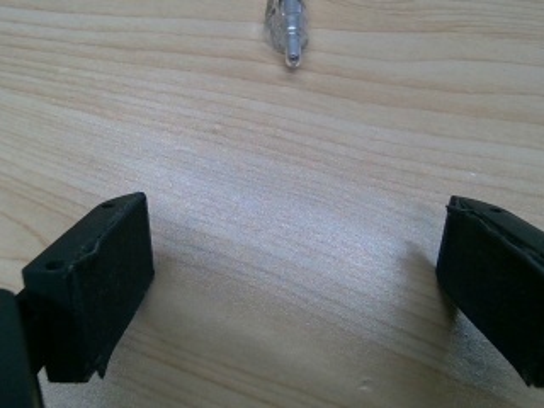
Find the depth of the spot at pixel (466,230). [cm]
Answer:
7.9 centimetres
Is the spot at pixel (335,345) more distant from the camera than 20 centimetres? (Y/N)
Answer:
N
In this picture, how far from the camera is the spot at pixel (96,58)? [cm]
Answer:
13.5 centimetres
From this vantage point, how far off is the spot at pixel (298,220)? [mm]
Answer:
107 millimetres
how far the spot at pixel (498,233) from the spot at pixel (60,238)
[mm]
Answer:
83 millimetres
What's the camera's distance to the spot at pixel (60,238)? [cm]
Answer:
6.6 centimetres
